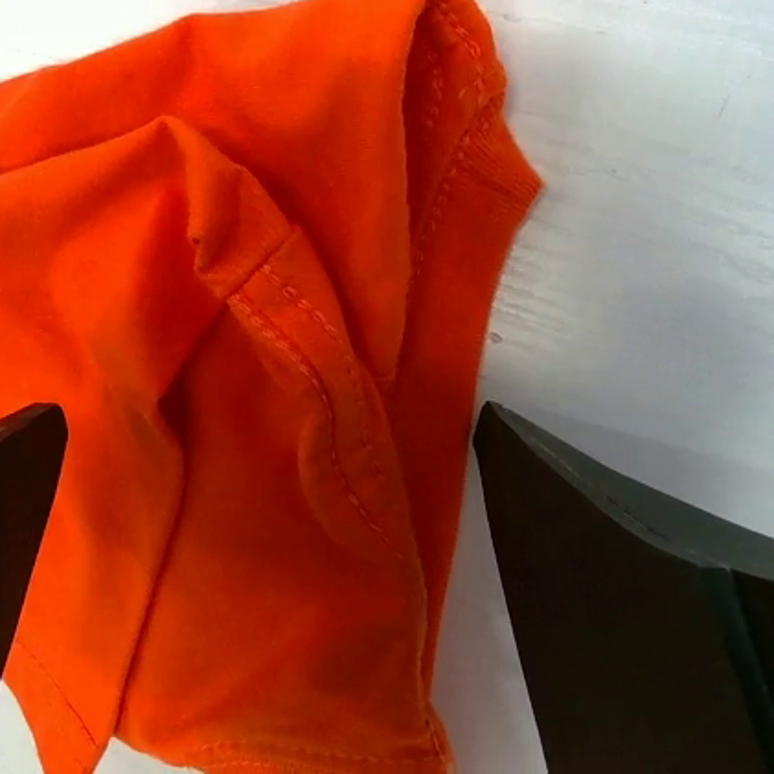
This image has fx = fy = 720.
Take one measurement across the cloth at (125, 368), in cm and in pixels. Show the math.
Real span ≈ 15.3 cm
Opposite edges: (125, 45), (125, 739)
Span in pixels = 739 − 45 = 694 px
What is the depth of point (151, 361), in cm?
14.7
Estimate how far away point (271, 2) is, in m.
0.158
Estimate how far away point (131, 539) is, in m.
0.157
